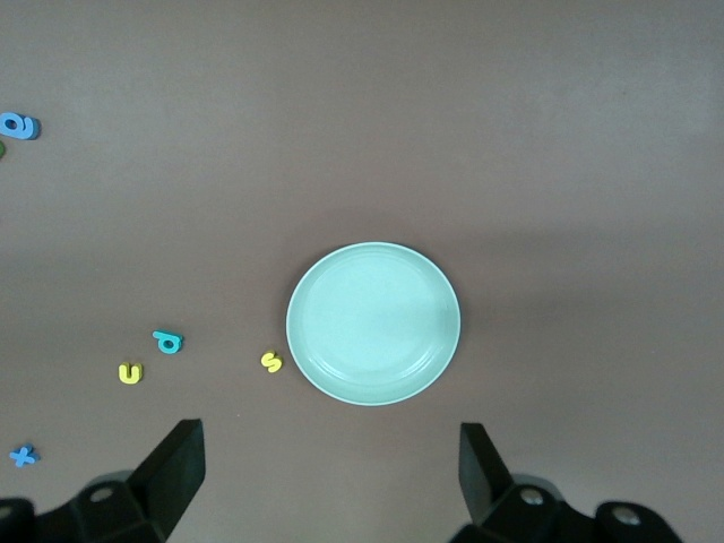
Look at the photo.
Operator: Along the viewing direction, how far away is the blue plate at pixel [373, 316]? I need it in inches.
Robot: 20.1
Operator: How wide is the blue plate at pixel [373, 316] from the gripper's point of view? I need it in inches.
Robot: 7.8
